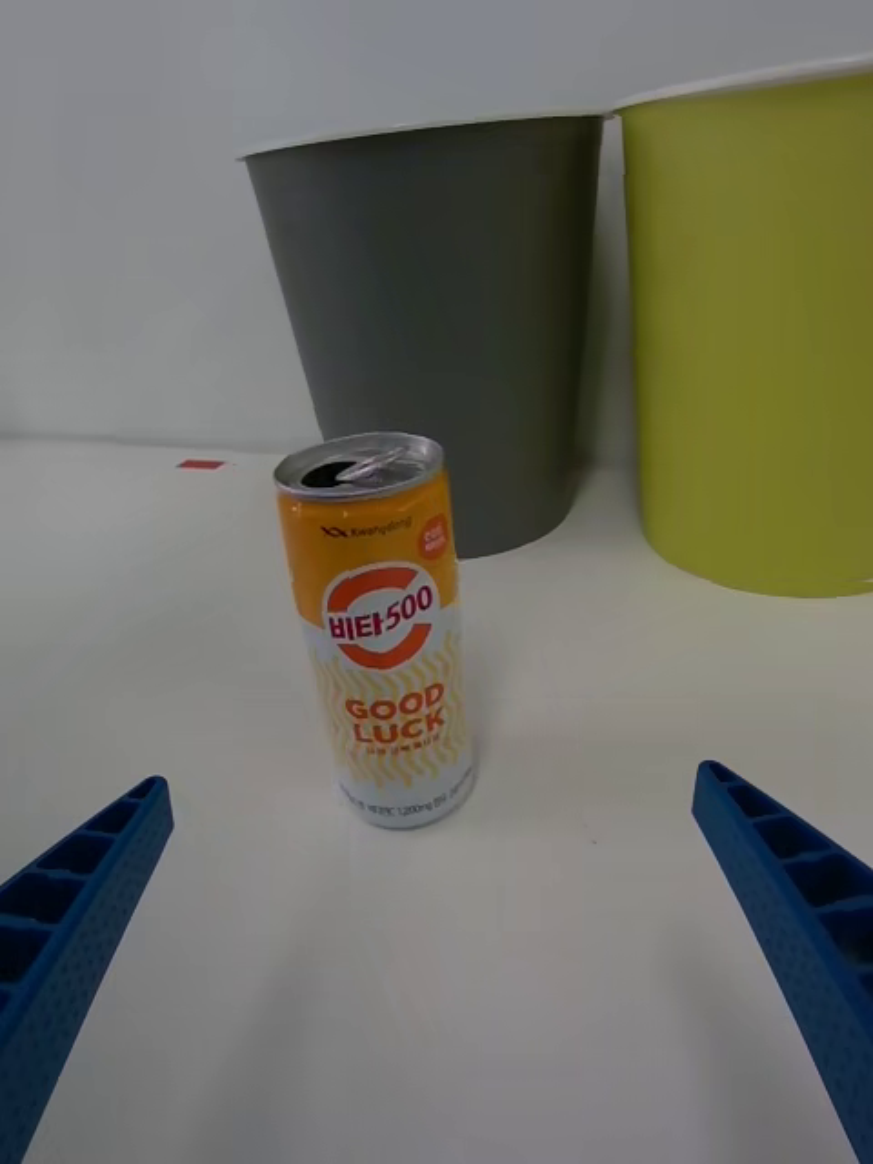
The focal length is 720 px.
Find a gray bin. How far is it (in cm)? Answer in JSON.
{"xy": [448, 319], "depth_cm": 36.3}
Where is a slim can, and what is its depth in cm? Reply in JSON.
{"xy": [382, 628], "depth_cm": 21.4}
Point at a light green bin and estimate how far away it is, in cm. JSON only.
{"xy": [753, 326], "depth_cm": 30.7}
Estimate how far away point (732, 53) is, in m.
0.41
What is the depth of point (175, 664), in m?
0.37
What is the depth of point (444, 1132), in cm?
17.4
